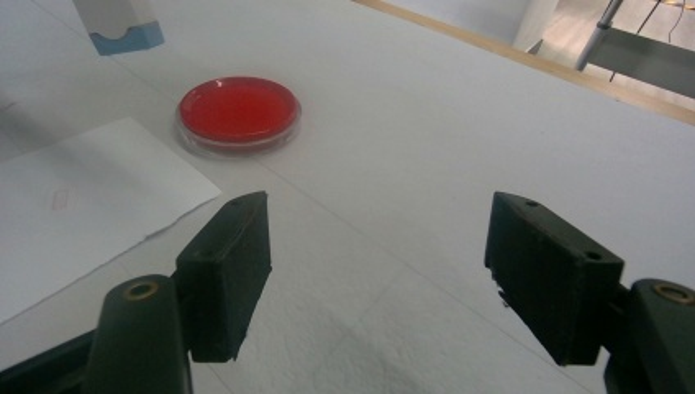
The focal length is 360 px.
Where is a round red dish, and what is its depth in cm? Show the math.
Pixel: (240, 110)
Endpoints: (179, 114), (299, 114)
Size in the image = 299 - 179 = 120 px
True size ≈ 7.4 cm
Depth = focal length × true size / size in the image = 360 × 7.4 / 120 = 22.2 cm
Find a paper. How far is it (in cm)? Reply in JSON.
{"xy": [100, 189], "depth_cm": 18.9}
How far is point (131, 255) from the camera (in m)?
0.163
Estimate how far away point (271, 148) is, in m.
0.224
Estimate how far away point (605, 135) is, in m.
0.285
